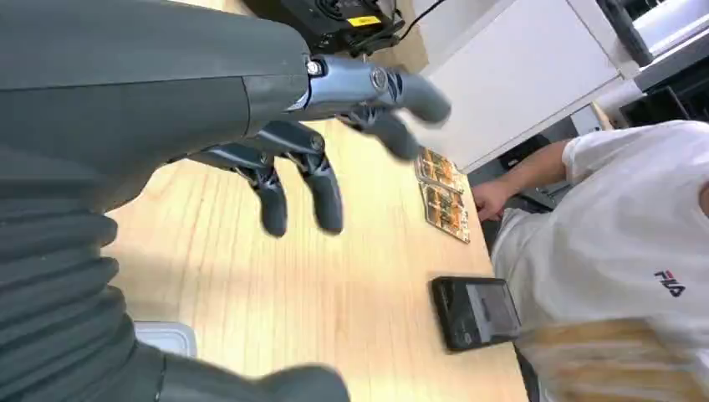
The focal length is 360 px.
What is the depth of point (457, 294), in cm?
40.0
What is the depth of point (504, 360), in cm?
42.9
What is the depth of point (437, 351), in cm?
36.4
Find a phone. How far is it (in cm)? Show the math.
Pixel: (477, 312)
Edges: (467, 276), (484, 347)
Size in the image = √((484 − 467)² + (347 − 276)²) = 73 px
True size ≈ 7.8 cm
Distance = focal length × true size / size in the image = 360 × 7.8 / 73 = 38.5 cm
